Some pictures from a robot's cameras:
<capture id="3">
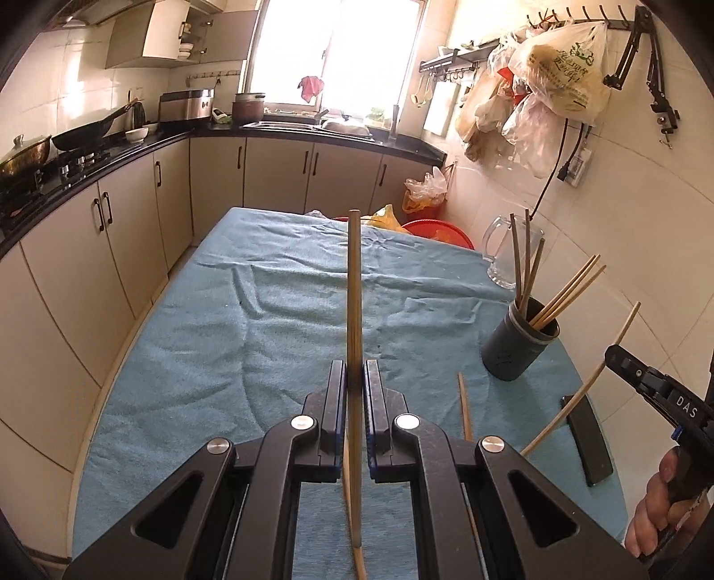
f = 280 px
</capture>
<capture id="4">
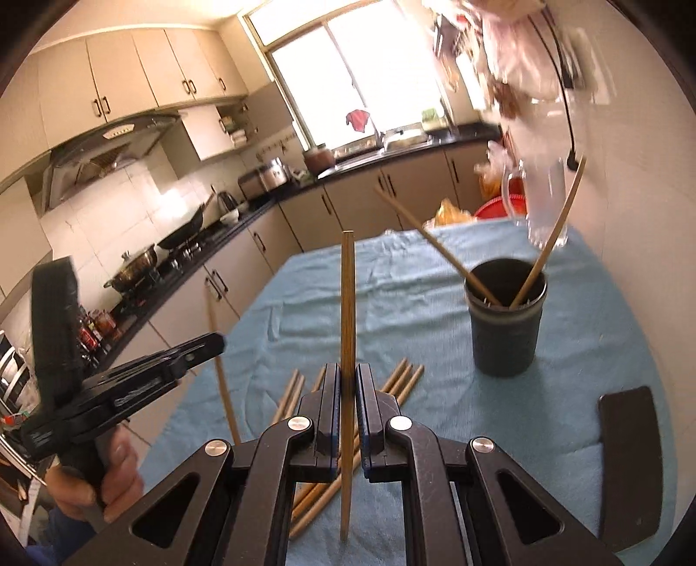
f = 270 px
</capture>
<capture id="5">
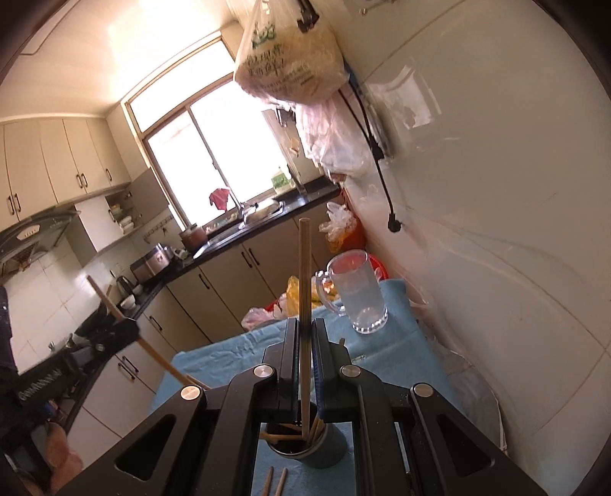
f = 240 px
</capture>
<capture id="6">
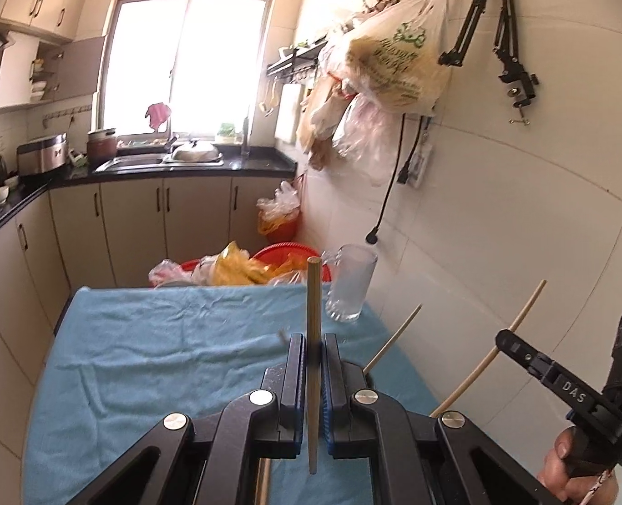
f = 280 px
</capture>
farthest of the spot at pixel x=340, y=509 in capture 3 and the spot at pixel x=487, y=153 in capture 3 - The spot at pixel x=487, y=153 in capture 3
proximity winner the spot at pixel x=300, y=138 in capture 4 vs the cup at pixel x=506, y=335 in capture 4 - The cup at pixel x=506, y=335 in capture 4
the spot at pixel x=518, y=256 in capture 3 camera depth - 0.28m
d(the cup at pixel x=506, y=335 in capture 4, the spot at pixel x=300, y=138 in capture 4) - 2.17m
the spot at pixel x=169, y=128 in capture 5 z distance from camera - 1.67m
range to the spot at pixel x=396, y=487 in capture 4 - 0.19m
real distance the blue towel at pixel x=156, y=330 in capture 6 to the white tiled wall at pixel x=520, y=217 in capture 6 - 0.70m
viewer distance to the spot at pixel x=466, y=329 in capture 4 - 0.31m
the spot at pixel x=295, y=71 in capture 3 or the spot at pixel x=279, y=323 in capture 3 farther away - The spot at pixel x=295, y=71 in capture 3
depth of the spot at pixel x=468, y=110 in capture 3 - 0.90m
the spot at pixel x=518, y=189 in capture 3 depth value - 0.75m
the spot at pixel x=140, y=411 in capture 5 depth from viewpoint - 0.86m
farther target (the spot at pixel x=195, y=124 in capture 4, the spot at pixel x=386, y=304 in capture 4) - The spot at pixel x=195, y=124 in capture 4
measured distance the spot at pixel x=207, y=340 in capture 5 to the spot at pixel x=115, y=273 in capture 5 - 1.07m
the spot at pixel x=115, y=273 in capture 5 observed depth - 1.63m
